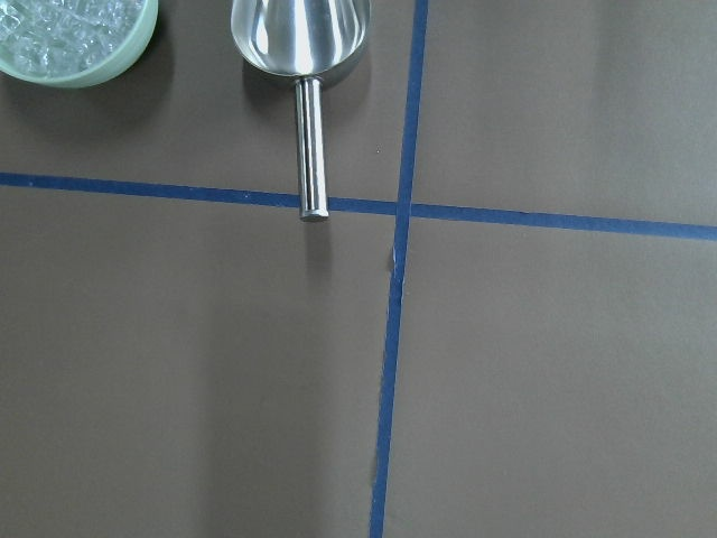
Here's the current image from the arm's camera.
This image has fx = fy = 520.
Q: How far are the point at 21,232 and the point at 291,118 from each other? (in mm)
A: 225 millimeters
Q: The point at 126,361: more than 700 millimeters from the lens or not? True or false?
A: false
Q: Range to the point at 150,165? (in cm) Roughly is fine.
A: 39 centimeters
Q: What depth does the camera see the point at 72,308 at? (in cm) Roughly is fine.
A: 39 centimeters
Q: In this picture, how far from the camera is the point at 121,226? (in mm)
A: 393 millimeters
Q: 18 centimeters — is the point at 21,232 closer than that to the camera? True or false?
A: false
